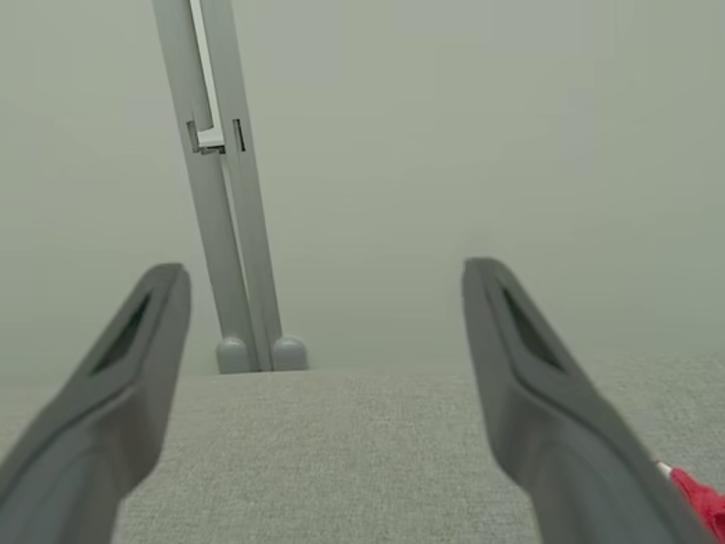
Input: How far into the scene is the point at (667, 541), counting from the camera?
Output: Approximately 6.8 cm.
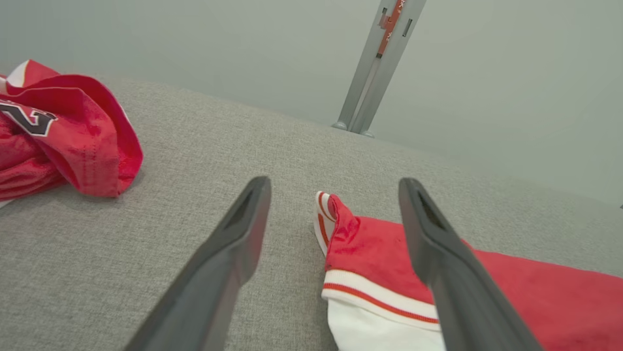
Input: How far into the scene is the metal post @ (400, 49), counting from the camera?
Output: Approximately 66.8 cm.
